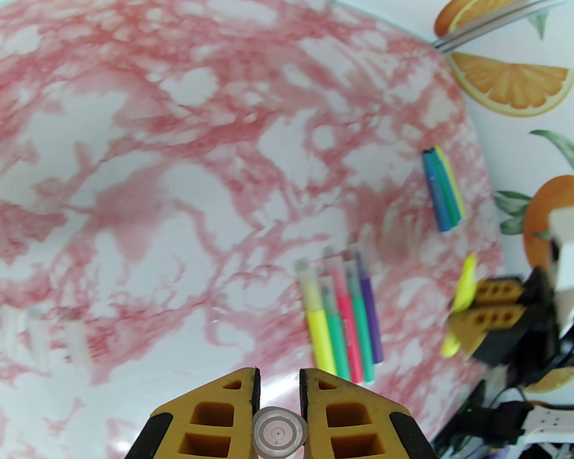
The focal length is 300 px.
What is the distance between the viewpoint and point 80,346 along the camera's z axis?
16.2 cm

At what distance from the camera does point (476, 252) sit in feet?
1.47

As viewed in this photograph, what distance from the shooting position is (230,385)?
77 millimetres

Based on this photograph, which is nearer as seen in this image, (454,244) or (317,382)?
(317,382)

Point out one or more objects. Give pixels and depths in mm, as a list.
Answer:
- pale cap (279, 432): 59 mm

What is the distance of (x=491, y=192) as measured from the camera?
21.00 inches

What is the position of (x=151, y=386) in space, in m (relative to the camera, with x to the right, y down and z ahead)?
(-0.092, 0.112, 0.183)

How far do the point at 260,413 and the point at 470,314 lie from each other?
202 mm

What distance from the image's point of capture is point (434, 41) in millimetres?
539

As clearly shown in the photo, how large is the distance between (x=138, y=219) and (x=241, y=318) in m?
0.11

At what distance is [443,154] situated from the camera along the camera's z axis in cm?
42.0

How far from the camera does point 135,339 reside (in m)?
0.18

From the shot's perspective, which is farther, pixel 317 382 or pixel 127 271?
pixel 127 271

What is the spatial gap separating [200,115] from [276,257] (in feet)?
0.43

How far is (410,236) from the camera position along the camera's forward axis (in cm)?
34.2

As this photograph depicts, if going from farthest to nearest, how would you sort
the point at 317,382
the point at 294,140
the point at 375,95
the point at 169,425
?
1. the point at 375,95
2. the point at 294,140
3. the point at 317,382
4. the point at 169,425

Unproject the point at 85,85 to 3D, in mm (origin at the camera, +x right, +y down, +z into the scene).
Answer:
(-153, -115, 180)

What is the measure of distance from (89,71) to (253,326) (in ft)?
0.82
